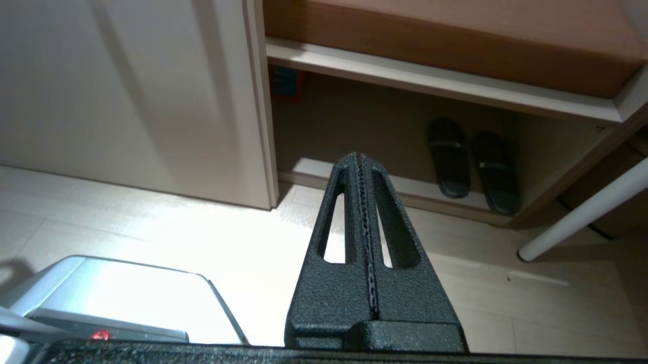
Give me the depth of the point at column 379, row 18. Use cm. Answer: 56.4 cm
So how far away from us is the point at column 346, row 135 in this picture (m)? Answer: 0.980 m
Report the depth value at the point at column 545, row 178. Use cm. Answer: 75.4 cm
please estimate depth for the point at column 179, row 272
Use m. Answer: 0.553 m
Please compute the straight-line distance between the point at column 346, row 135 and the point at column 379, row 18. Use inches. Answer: 17.4 in
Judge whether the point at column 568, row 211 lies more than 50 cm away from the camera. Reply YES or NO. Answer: YES
